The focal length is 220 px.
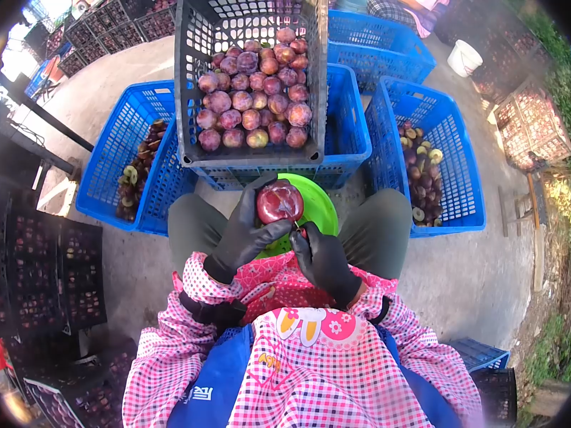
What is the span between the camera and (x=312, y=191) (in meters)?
0.603

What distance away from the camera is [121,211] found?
754 millimetres

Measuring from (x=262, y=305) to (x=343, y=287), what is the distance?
0.160m

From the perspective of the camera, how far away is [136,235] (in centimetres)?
78.8

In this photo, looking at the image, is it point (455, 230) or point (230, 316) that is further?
point (455, 230)

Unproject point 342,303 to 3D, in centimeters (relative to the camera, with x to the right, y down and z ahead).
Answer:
(9.2, 14.3, 32.2)

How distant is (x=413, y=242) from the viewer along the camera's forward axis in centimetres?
79.9

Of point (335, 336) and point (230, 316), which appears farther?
point (230, 316)

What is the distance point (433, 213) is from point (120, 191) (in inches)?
51.15

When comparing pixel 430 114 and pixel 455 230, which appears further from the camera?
pixel 430 114

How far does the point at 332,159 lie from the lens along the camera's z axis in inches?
21.61

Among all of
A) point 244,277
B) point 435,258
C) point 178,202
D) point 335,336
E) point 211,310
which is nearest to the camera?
point 335,336

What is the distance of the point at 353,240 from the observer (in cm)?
45.1

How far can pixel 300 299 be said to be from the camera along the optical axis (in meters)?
0.358

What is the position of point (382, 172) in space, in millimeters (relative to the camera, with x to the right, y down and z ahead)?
(327, -142, 680)

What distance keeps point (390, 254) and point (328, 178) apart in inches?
14.79

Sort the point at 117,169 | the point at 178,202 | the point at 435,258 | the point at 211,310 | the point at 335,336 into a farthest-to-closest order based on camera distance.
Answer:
the point at 435,258, the point at 117,169, the point at 178,202, the point at 211,310, the point at 335,336

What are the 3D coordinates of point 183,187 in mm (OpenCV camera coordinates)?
(-387, -101, 764)

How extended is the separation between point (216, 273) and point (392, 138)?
1.941 ft

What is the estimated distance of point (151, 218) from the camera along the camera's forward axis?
57.5cm

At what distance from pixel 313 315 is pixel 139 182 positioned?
84.3 centimetres

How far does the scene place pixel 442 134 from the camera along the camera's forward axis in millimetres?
698

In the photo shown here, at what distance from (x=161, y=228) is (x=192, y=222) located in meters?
0.293
